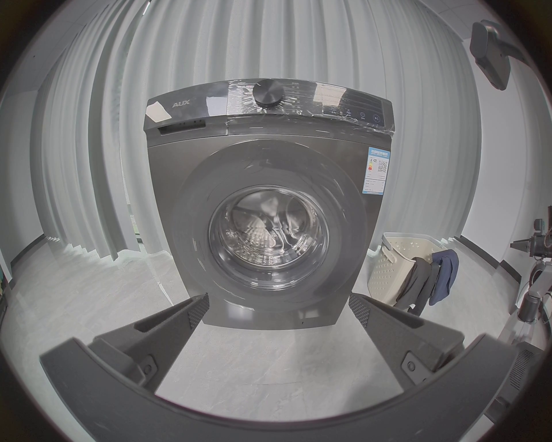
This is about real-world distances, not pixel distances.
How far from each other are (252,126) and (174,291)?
910 mm

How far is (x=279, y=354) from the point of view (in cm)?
46.0

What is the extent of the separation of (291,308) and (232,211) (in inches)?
13.19

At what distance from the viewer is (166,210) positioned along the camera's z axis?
33.0cm

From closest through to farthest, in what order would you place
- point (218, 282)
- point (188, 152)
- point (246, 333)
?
point (188, 152)
point (218, 282)
point (246, 333)

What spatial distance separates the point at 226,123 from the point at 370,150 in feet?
1.017

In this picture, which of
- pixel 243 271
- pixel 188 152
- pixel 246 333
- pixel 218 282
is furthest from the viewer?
pixel 246 333

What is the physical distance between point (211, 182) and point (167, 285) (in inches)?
32.80

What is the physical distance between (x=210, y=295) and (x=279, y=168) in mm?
455

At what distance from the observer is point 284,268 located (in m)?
0.447

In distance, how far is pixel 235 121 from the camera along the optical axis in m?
0.252

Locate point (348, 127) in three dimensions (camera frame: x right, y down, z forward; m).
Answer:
(0.149, -0.191, 0.259)

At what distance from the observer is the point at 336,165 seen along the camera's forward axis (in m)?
0.257

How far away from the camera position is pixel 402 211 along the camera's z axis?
37.66 inches

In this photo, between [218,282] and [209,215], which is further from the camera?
[218,282]

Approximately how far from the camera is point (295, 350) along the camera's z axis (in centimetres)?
47.9

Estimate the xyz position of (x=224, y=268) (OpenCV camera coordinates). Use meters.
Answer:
(-0.141, 0.134, 0.391)

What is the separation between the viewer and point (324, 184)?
11.00 inches

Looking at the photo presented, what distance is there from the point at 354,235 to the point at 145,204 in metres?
1.224

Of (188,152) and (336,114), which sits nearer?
(336,114)

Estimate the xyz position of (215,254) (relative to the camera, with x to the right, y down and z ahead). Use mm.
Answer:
(-157, 88, 372)

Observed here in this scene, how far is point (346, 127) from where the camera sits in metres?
0.259

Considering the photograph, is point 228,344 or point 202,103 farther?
point 228,344
